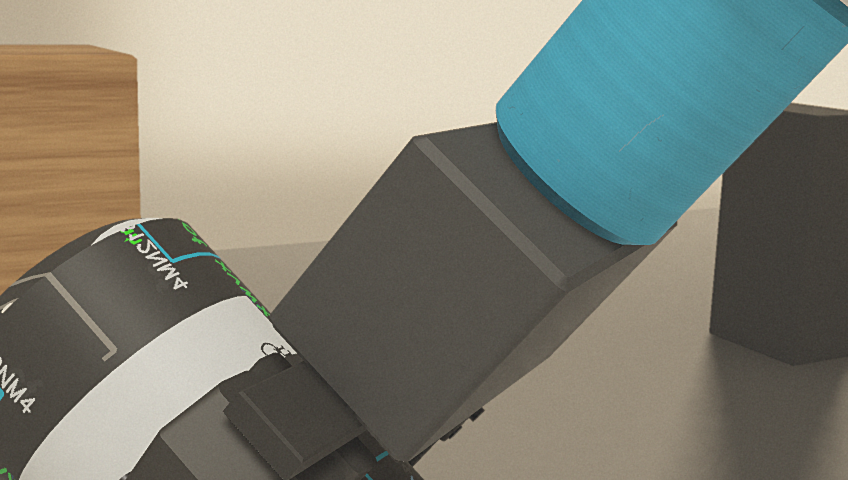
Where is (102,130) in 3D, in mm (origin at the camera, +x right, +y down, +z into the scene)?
(-318, -108, 1153)

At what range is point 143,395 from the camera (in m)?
0.245

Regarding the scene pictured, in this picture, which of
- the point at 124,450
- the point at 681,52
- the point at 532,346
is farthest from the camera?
the point at 124,450

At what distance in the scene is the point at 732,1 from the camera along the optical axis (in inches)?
7.44

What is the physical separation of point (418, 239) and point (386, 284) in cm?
1.0

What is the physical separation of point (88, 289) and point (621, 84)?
0.409 ft

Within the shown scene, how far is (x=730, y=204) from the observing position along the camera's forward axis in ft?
11.110

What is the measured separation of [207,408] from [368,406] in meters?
0.028

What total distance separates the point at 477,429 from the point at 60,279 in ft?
8.149

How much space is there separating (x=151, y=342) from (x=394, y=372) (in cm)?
7.1

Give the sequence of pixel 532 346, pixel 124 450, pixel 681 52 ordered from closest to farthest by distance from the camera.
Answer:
pixel 681 52, pixel 532 346, pixel 124 450

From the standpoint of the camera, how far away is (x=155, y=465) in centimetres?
19.8

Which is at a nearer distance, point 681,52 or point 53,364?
point 681,52

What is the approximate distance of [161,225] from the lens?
0.272 m

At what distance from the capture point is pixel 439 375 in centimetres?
19.9

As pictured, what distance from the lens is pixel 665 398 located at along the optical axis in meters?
2.935

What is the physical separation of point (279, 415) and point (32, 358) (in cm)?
7.8

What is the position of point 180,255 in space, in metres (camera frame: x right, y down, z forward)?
(-0.056, 0.004, 0.268)

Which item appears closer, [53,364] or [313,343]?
[313,343]

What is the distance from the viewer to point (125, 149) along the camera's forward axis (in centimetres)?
116.8

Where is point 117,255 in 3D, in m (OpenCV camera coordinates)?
(-0.068, 0.003, 0.258)

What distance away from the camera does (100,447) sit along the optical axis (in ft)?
0.797
